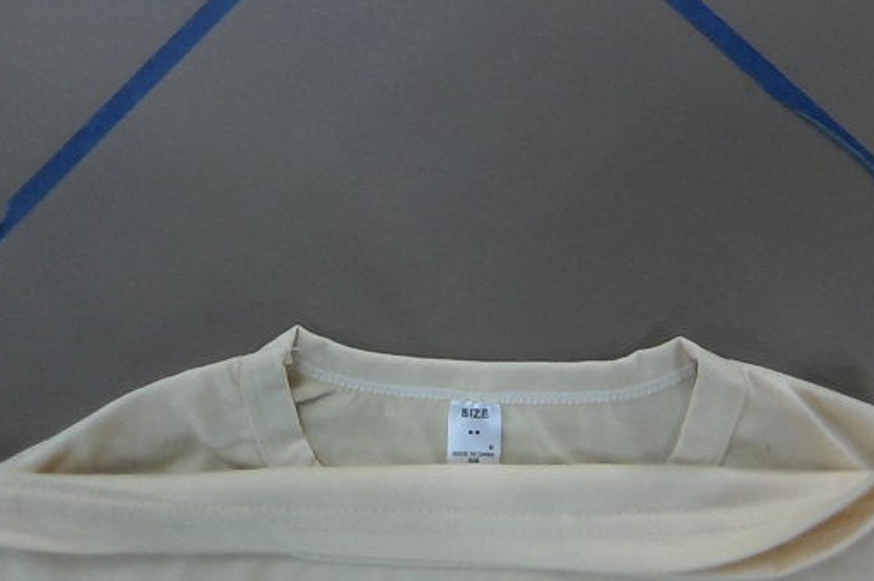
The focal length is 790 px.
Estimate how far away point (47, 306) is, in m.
0.325
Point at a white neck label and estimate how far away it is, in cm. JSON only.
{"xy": [474, 428], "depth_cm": 30.5}
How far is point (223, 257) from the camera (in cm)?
32.2
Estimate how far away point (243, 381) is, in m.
0.314
